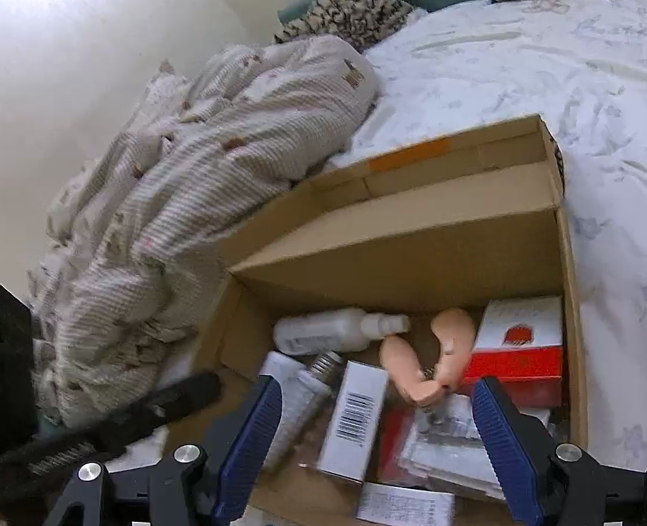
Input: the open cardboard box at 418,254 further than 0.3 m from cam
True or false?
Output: False.
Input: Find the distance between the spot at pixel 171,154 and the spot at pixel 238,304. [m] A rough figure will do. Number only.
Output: 0.28
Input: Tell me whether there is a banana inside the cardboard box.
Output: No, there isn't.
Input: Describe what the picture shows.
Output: A gripper with blue pads reaches toward an open cardboard box on a bed, holding a white bottle, small cartons and doll arms, with a rumpled blanket beside it.
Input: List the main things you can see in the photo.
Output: Cardboard box, white bottle, doll arms, small cartons, tubes, bedding, gripper
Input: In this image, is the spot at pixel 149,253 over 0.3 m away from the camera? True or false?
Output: True.
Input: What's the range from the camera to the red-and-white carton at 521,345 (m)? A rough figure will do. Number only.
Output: 0.19
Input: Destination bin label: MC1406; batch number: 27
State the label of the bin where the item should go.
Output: The item should go in the bin labelled MC1406.
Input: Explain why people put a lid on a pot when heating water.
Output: A lid traps heat and steam, so the water heats up faster.
